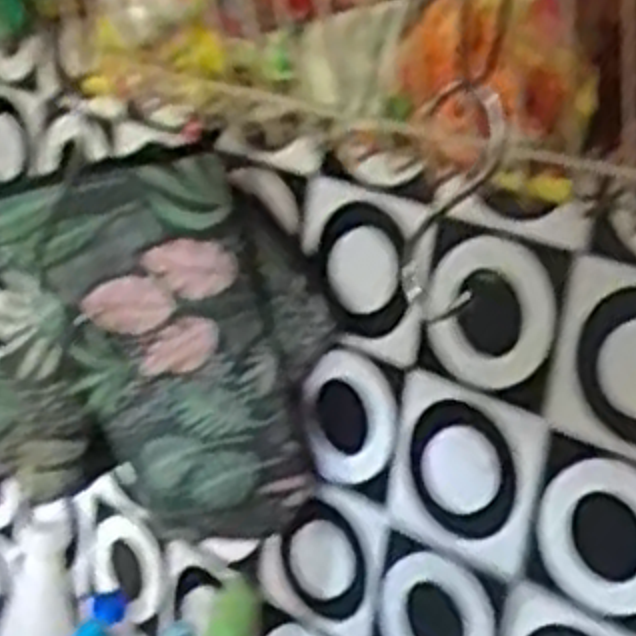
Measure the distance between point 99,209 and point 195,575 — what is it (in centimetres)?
33.1

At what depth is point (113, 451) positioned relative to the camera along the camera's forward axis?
747 millimetres

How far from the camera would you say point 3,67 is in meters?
0.986

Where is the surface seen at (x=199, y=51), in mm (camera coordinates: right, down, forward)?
(-61, -137, 620)

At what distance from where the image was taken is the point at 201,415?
0.739 metres

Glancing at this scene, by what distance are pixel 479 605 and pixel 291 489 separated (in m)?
0.138

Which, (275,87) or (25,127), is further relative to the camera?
(25,127)

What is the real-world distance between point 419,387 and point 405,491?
7.0 cm

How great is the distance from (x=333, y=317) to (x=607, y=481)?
0.693ft

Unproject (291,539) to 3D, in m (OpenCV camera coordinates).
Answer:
(-0.019, 0.154, 0.816)

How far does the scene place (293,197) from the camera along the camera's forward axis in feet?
2.602

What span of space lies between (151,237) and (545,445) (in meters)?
0.271

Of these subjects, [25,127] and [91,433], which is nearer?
[91,433]

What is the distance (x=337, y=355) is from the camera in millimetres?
784

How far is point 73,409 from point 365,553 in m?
0.211

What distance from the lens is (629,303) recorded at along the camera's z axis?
0.627 m

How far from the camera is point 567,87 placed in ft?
1.573

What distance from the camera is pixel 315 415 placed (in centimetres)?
79.6

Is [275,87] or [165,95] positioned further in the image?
[165,95]

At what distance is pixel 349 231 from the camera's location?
764mm

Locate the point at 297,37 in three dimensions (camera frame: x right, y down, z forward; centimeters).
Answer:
(-0.9, -13.0, 55.7)

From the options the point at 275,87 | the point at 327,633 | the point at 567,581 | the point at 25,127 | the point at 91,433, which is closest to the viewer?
the point at 275,87

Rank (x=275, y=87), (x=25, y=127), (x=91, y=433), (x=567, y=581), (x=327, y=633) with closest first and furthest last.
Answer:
(x=275, y=87) → (x=567, y=581) → (x=91, y=433) → (x=327, y=633) → (x=25, y=127)
